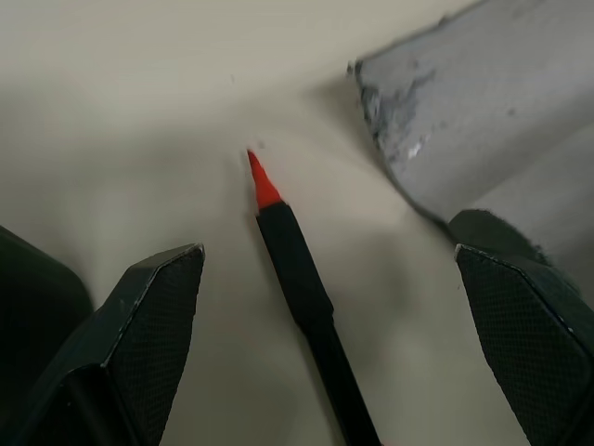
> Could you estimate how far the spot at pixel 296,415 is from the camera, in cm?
About 10.9 cm
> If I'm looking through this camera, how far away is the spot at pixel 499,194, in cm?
About 13.0 cm
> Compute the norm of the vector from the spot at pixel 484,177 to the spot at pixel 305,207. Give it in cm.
About 6.9 cm
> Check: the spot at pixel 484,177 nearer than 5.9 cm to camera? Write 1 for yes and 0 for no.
0
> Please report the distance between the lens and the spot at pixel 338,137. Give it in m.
About 0.152 m
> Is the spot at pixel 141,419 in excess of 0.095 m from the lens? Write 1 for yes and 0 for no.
0
